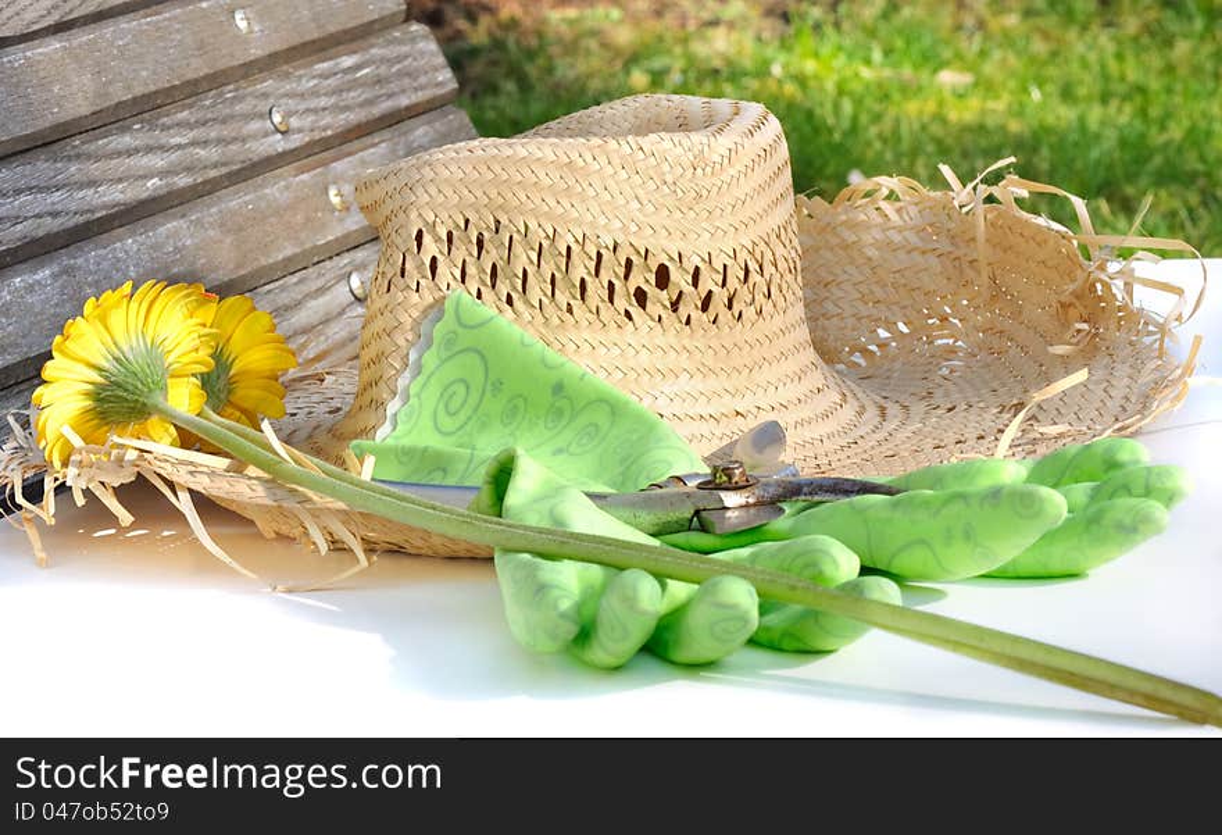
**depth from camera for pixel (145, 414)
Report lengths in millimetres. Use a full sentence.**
In camera coordinates, pixel (145, 414) has a depth of 1007 millimeters.

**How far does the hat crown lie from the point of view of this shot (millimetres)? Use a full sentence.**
The distance from the camera to the hat crown is 1075 millimeters.

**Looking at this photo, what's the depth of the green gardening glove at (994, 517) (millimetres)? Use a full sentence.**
Measured from the camera, the green gardening glove at (994, 517) is 883 millimeters away.

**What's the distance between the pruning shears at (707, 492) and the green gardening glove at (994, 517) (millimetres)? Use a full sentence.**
The distance separating the pruning shears at (707, 492) and the green gardening glove at (994, 517) is roughly 115 millimeters.

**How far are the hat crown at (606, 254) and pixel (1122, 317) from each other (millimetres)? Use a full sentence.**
From the hat crown at (606, 254) to pixel (1122, 317) it is 280 millimeters.

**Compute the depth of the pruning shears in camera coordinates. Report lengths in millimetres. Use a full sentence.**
The pruning shears is at a depth of 944 millimeters.

